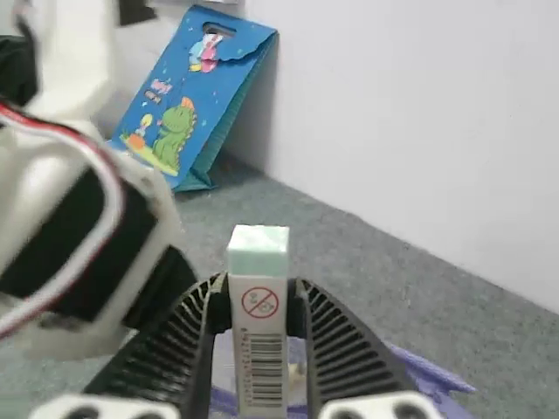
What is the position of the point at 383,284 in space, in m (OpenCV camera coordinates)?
(0.118, 0.085, 0.428)

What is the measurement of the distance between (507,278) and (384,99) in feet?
0.822

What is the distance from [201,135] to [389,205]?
290 millimetres

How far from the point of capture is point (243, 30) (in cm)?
59.8

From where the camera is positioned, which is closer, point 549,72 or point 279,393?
point 279,393

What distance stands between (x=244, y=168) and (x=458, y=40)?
0.360 meters

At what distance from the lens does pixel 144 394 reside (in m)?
0.077

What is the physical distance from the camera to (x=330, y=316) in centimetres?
10.5

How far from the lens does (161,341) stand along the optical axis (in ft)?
0.304

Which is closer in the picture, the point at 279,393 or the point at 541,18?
the point at 279,393

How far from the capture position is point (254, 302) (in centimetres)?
12.1

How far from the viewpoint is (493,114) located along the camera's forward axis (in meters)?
0.412

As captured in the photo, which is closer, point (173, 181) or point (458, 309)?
point (458, 309)

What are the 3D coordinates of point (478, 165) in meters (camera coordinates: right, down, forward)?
(0.225, -0.044, 0.439)

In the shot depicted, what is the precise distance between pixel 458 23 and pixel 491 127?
112mm

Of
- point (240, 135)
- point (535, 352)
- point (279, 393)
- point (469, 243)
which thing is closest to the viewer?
point (279, 393)

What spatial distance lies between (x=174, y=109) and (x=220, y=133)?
0.324 ft

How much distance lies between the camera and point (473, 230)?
465 mm

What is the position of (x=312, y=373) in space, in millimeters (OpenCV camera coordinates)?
(8, 36, 86)

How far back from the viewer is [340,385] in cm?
8.2

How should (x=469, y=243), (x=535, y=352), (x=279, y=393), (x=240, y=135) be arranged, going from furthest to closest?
(x=240, y=135)
(x=469, y=243)
(x=535, y=352)
(x=279, y=393)

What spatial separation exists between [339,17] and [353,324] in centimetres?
47.6

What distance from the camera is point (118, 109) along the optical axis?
90.3 cm
